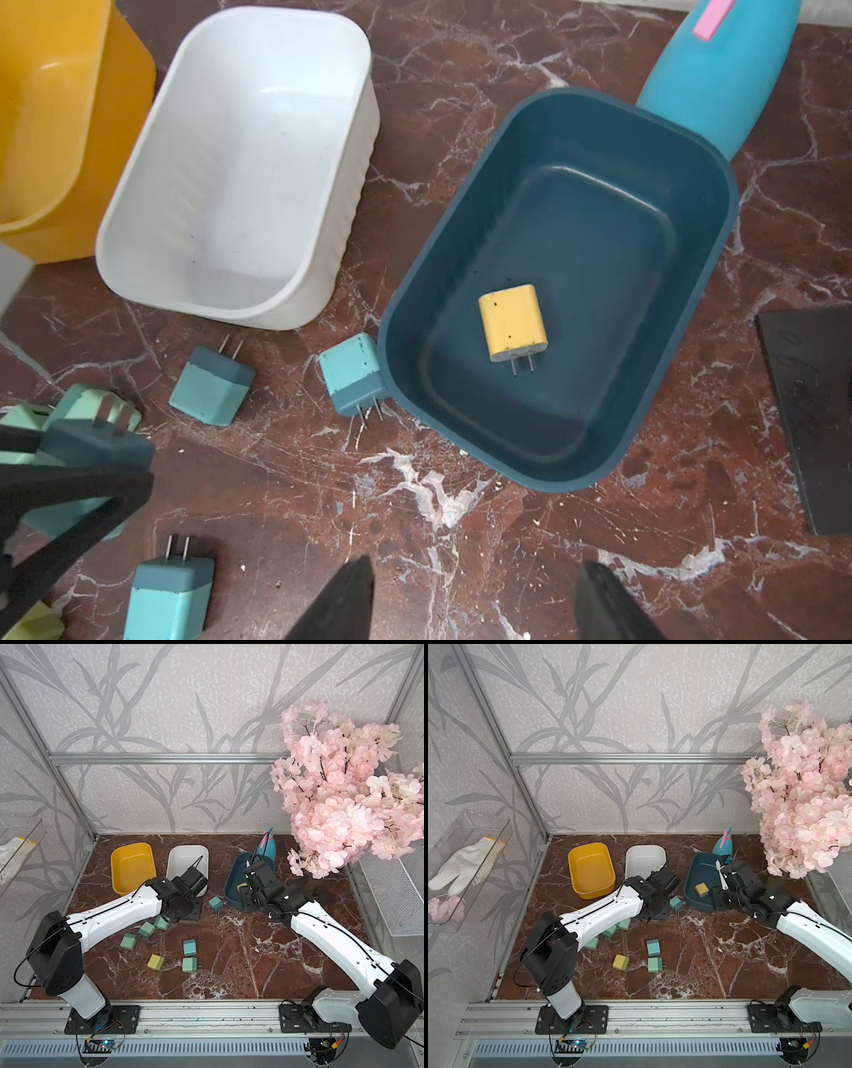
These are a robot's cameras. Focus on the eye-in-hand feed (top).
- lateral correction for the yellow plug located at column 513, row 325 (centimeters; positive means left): -2.8
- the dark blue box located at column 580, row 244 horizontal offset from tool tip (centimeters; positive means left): -8.5
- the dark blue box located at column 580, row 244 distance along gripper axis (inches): 10.3
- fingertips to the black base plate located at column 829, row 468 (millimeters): 299
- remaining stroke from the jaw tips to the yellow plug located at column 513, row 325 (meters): 0.196
